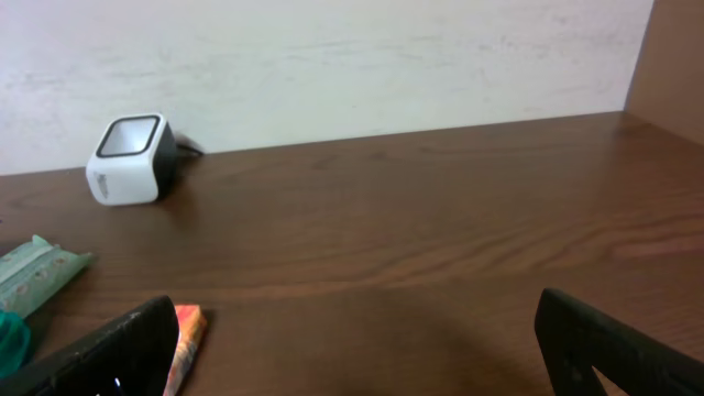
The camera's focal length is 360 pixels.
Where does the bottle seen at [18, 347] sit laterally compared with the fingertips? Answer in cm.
left: 26.5 centimetres
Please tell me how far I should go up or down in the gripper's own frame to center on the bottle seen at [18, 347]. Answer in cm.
down: 15.6 centimetres
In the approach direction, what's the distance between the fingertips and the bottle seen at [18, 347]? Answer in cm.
13.4 centimetres
